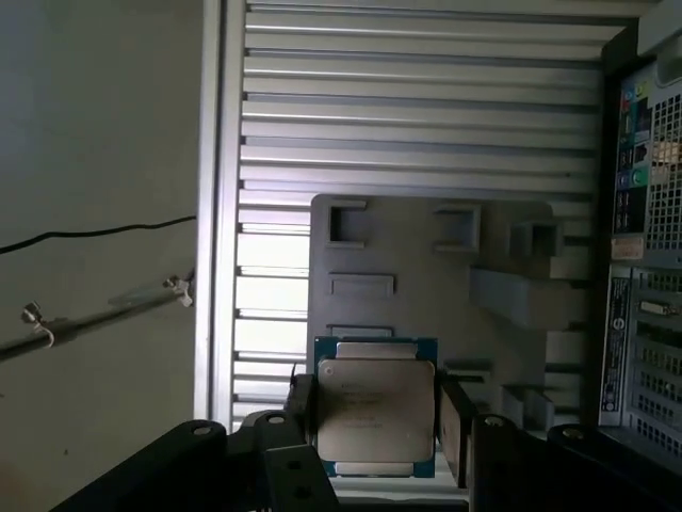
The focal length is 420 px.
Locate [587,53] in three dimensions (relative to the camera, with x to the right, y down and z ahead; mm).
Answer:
(221, -186, 374)

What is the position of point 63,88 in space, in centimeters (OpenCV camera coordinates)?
(-82.3, -51.1, 123.1)

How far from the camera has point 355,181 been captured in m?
0.384

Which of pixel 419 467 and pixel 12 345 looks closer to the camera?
pixel 419 467

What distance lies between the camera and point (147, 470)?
87mm

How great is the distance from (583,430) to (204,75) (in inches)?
15.47

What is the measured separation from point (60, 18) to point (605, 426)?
1612 mm

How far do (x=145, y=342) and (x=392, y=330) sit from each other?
109.3cm

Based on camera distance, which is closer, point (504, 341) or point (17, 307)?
point (504, 341)

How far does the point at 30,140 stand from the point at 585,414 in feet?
4.958

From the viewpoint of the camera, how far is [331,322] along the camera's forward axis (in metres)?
0.381

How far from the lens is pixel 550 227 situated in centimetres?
34.2

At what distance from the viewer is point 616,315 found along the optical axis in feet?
1.197

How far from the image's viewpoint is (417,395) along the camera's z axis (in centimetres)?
15.4

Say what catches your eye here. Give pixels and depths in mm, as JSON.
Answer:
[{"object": "cpu", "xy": [375, 400], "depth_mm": 155}, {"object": "grey tray", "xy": [426, 245], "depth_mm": 378}]

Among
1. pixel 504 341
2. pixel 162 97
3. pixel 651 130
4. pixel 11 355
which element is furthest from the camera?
pixel 162 97

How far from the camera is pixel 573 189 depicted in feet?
1.249

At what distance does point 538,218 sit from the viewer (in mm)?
377
